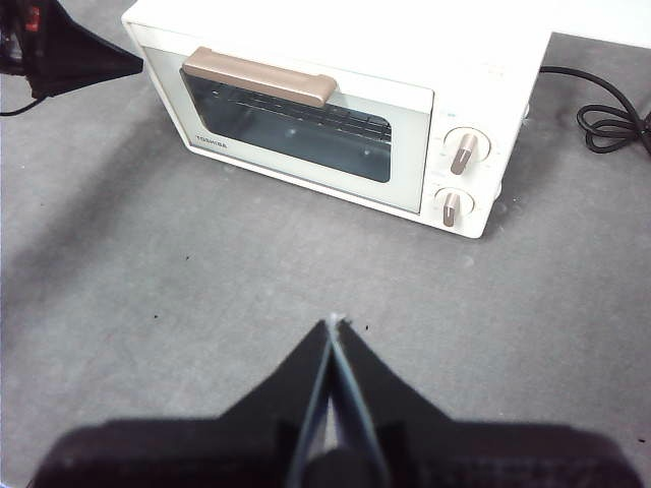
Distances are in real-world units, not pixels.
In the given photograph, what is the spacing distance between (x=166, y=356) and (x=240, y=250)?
5.25 inches

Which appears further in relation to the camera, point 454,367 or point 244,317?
point 244,317

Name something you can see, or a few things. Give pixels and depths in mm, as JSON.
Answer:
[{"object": "grey table", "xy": [204, 306], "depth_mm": 477}]

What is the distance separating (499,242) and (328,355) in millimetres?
426

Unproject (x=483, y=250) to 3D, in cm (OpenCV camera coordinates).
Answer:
(15.9, 0.9, 48.7)

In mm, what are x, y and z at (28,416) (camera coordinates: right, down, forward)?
(-286, 163, 430)

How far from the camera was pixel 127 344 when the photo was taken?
46.2 centimetres

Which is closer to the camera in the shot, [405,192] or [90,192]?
[405,192]

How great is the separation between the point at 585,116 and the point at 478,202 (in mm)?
256

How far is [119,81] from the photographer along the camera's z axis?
0.685 m

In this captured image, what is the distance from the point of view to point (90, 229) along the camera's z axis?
0.542 meters

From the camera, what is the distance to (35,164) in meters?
0.606

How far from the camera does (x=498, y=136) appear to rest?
34.5cm

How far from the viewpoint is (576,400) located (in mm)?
402

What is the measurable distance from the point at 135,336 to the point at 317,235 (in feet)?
0.705

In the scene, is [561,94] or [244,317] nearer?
[244,317]

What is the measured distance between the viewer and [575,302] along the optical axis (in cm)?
44.8

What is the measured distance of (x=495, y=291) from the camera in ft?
1.514
